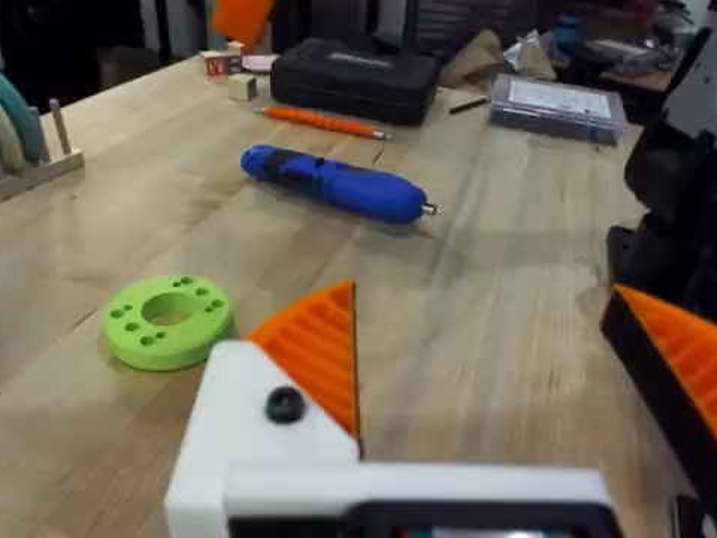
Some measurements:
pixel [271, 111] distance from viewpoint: 0.77 meters
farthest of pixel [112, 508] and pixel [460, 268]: pixel [460, 268]
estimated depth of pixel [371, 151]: 0.70 meters
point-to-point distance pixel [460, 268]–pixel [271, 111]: 0.41 meters
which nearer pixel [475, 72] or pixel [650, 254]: pixel [650, 254]
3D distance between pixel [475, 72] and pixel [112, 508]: 1.07 meters
